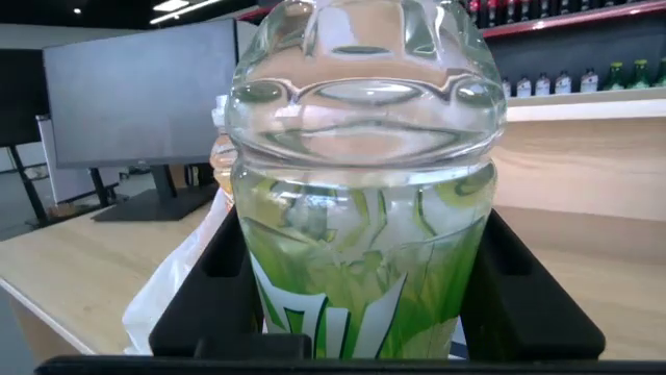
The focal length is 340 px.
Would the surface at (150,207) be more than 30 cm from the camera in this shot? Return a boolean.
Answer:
True
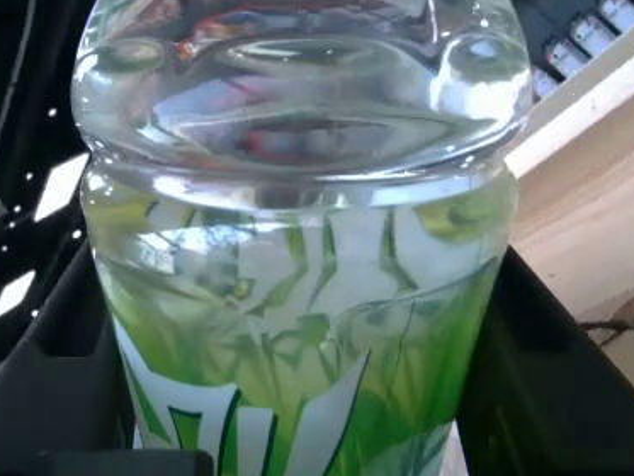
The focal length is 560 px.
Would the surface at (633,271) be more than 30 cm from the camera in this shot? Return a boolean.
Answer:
True
